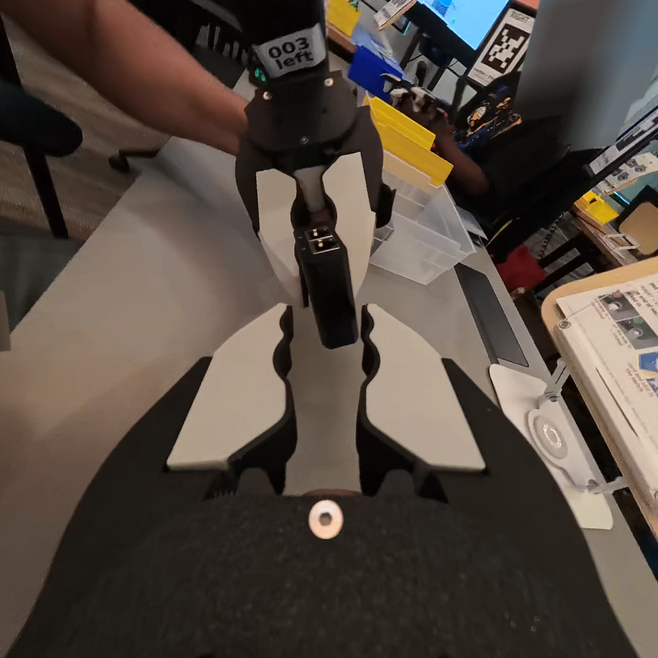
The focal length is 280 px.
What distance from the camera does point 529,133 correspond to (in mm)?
988

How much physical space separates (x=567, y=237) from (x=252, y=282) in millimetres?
5382

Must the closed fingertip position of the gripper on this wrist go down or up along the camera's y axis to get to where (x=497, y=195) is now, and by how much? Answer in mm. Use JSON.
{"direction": "up", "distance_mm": 558}

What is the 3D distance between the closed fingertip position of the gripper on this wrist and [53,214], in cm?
81.2

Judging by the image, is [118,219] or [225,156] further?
[225,156]

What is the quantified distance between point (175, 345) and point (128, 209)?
0.597 feet

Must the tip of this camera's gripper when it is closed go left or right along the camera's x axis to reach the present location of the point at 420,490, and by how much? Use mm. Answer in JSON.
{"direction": "right", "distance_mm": 22}

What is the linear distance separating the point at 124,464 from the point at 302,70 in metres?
0.228

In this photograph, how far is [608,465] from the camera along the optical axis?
1.537 meters

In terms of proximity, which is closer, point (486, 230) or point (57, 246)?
point (57, 246)

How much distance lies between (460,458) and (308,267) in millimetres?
91

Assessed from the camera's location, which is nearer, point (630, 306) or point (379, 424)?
point (379, 424)

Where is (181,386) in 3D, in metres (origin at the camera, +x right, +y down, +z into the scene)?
(-0.043, 0.017, 0.081)

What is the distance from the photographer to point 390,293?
456 millimetres

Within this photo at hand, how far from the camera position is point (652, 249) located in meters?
1.926

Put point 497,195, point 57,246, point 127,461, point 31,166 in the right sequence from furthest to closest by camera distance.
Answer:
point 497,195 > point 31,166 > point 57,246 > point 127,461

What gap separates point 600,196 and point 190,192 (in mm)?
3686

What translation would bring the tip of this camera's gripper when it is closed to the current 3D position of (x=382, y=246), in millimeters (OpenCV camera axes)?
(86, -121, 296)

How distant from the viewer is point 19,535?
159mm

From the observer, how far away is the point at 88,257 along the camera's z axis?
263 millimetres

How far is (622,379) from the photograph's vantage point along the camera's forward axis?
0.305 metres

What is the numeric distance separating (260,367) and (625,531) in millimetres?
613

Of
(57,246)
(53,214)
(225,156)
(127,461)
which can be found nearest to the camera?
(127,461)

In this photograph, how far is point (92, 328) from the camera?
0.762ft

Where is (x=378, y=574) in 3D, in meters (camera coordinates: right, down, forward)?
(0.008, 0.038, 0.043)

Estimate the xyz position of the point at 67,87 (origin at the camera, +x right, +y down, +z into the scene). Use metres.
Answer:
(-1.305, -1.208, 1.379)

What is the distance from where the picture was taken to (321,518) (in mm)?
52
